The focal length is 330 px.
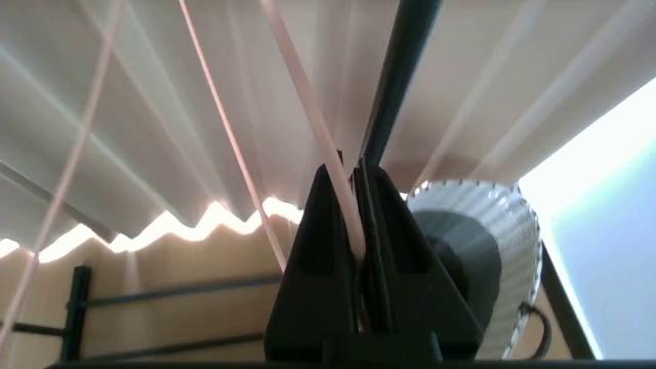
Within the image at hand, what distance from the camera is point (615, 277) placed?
34.40 inches

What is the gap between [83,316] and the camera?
3.233ft

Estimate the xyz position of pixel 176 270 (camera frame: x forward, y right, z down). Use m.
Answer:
(1.065, -0.478, 0.271)

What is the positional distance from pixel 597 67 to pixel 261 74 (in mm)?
722

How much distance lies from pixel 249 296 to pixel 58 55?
2.587ft

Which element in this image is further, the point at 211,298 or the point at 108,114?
the point at 211,298

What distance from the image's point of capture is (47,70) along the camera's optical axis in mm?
523

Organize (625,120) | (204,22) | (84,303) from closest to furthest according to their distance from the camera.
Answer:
1. (204,22)
2. (625,120)
3. (84,303)

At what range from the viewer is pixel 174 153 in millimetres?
800

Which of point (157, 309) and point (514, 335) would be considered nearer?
point (514, 335)

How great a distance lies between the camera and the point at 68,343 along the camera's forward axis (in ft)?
3.064

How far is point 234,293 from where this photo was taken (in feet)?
3.435

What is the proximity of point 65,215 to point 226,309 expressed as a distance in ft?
1.722

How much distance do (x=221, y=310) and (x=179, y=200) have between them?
36.2 centimetres

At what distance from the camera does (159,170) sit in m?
0.855

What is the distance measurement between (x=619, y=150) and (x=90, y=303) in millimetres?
1494

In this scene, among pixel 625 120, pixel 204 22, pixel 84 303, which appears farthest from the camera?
pixel 84 303

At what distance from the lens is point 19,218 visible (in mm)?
878

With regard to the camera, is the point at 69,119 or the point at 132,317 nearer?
the point at 69,119

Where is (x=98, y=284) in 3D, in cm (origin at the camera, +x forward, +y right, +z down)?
(102.7, -70.6, 30.7)

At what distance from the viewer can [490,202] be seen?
804mm

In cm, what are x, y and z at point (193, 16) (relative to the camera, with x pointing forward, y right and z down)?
(51.0, -20.5, -25.9)

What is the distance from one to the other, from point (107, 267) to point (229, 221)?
1.305ft
